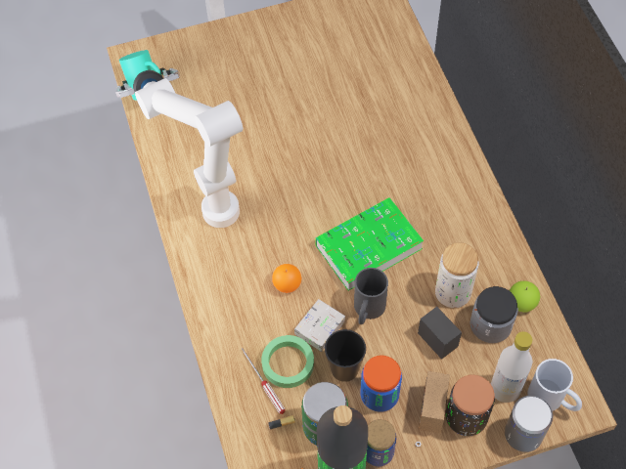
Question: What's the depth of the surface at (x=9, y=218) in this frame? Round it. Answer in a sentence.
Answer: It's 3.2 metres away.

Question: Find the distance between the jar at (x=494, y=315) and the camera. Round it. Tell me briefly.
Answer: Approximately 2.0 metres.

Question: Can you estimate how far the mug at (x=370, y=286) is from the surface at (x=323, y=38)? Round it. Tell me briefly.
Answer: Approximately 0.7 metres.

